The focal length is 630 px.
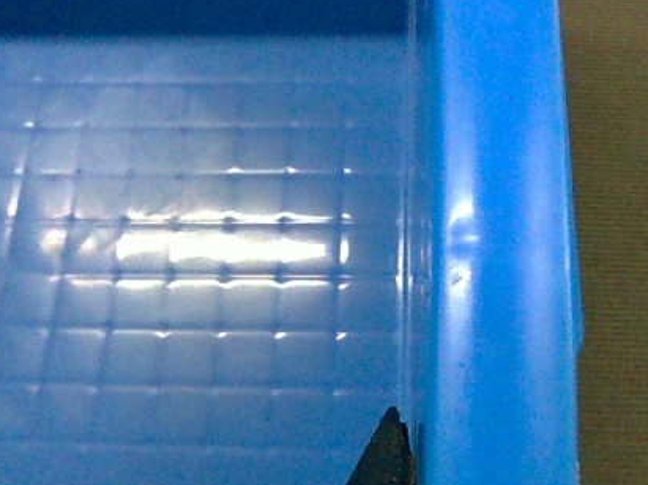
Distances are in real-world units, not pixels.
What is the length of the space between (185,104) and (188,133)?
1.4 cm

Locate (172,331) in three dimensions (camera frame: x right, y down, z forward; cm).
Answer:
(-5.5, 3.3, 23.7)

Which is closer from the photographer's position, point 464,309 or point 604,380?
point 464,309

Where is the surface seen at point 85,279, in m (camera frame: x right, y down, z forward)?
(-0.089, 0.014, 0.248)

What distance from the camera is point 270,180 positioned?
0.838ft

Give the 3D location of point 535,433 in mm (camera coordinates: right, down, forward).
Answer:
(23, 21, 65)

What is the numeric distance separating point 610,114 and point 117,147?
20.9 centimetres

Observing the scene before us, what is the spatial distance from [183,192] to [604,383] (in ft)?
0.585

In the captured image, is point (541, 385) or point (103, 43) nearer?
point (541, 385)

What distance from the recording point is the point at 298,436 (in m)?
0.219

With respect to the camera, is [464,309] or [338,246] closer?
[464,309]

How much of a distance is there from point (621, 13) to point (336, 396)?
0.221 m

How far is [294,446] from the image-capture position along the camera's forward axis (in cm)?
21.8

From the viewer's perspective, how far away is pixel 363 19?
0.904 ft

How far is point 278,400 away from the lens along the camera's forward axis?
224mm

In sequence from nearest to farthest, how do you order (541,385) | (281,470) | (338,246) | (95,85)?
(541,385), (281,470), (338,246), (95,85)

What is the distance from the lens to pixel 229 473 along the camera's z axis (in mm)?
218

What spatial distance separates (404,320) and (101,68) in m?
0.168

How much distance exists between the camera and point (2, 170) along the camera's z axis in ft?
0.882

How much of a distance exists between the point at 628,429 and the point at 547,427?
7.20 inches

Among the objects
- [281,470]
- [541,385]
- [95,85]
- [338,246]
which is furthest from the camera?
[95,85]

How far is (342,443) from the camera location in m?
0.216

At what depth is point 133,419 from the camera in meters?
0.231
